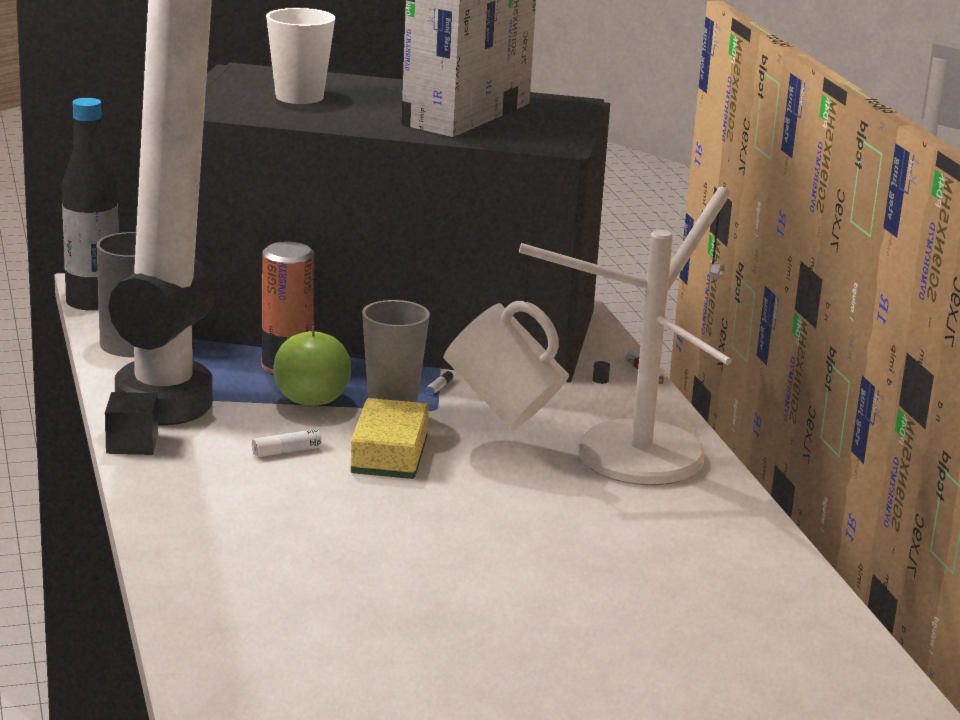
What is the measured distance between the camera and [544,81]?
585.2 centimetres

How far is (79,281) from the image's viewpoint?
7.055 ft

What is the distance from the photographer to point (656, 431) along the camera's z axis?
1924mm

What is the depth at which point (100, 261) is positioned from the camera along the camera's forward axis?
2.027 metres

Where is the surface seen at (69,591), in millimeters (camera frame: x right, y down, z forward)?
(-594, 335, 2816)

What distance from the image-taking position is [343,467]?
1849 mm

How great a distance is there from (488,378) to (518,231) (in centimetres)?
21.5

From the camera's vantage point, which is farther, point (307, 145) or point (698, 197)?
point (698, 197)

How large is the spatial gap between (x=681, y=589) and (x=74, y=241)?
2.743ft

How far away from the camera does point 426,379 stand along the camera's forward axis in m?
2.041

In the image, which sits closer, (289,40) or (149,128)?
(149,128)

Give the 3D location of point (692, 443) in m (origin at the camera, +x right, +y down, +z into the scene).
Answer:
(0.208, 0.082, 1.903)

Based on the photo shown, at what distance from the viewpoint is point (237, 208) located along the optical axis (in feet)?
6.678

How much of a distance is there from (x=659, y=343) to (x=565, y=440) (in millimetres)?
153

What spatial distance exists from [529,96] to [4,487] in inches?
72.70

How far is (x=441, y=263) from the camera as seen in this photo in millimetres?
2021

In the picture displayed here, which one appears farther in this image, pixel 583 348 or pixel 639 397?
pixel 583 348
